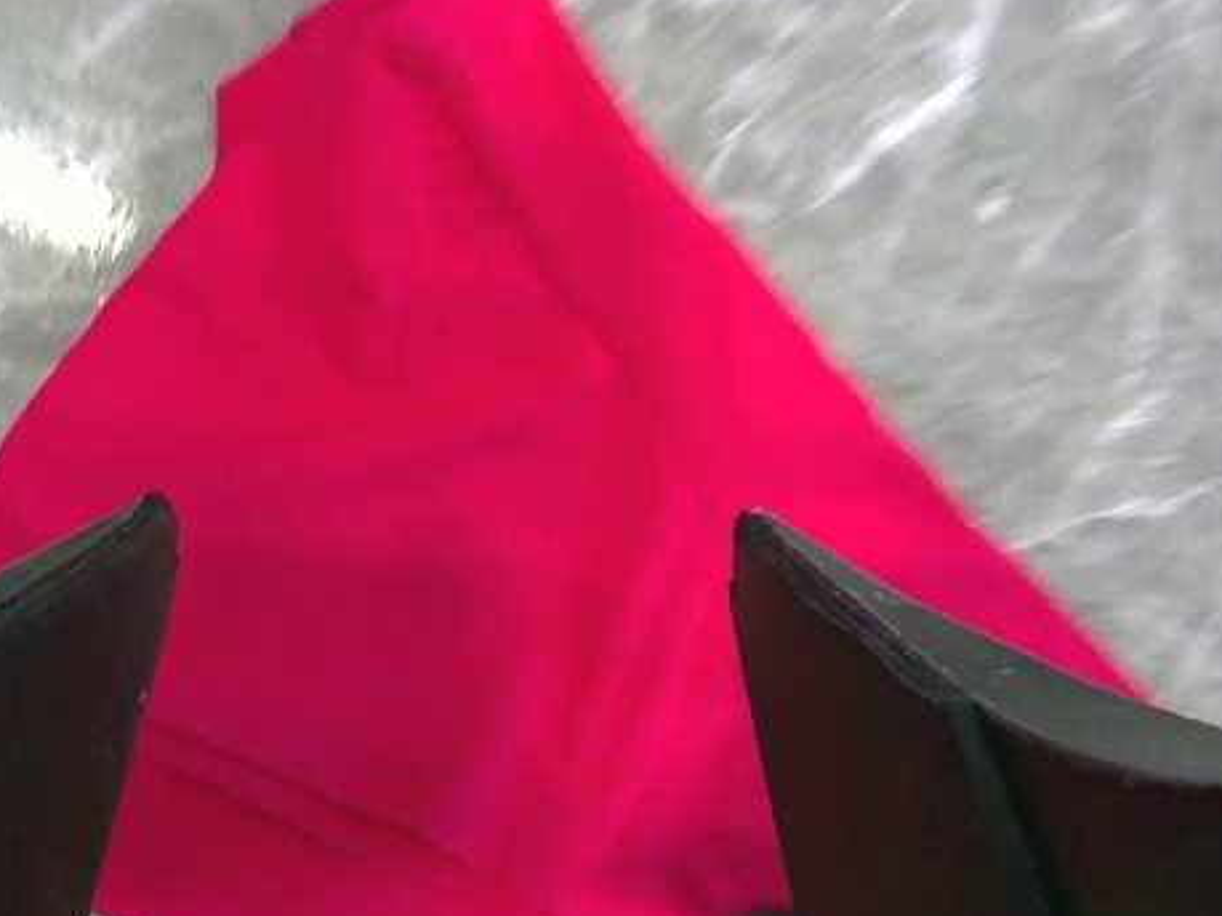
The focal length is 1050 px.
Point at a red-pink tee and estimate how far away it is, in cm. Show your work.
Pixel: (496, 483)
Edges: (106, 915), (801, 323)
Apparent size = sqrt((801 - 106)**2 + (915 - 323)**2) = 913 px
Actual size ~ 25.1 cm
Distance from the camera = focal length * actual size / apparent size = 1050 * 25.1 / 913 = 28.9 cm
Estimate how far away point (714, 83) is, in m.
0.31
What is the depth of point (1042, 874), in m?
0.07
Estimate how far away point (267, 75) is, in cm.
25.5
